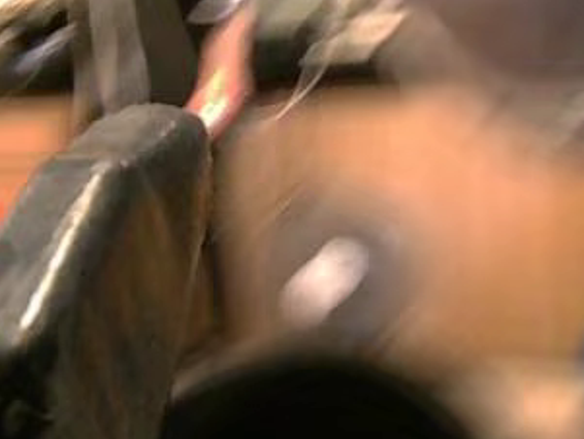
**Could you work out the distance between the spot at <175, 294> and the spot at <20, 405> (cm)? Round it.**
In the real scene, the spot at <175, 294> and the spot at <20, 405> are separated by 2 centimetres, point to point.

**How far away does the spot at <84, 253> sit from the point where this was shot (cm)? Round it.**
Seen from the camera, the spot at <84, 253> lies at a depth of 7 centimetres.

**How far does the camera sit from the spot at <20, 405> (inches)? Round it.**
In camera coordinates, the spot at <20, 405> has a depth of 3 inches.

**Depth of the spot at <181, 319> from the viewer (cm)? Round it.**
The spot at <181, 319> has a depth from the camera of 9 centimetres.

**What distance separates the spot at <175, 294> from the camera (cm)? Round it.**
The spot at <175, 294> lies at roughly 9 centimetres from the camera.

